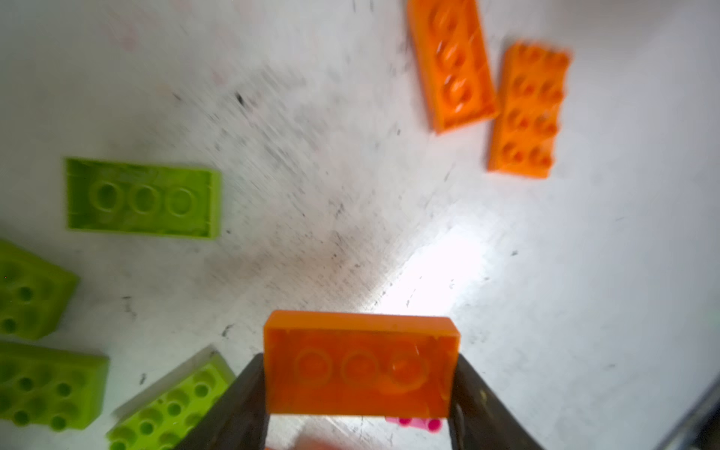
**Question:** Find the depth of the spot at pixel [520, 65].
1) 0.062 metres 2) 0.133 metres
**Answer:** 2) 0.133 metres

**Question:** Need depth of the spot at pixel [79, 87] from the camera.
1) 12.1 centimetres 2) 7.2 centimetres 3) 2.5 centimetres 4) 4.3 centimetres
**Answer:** 1) 12.1 centimetres

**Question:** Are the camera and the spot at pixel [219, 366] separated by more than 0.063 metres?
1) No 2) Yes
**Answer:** 2) Yes

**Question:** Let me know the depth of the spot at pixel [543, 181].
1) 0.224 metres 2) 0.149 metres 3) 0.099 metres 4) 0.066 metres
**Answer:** 2) 0.149 metres

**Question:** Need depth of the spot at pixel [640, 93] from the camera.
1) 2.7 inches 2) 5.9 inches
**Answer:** 2) 5.9 inches

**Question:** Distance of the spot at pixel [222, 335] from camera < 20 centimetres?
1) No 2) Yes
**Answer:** 2) Yes

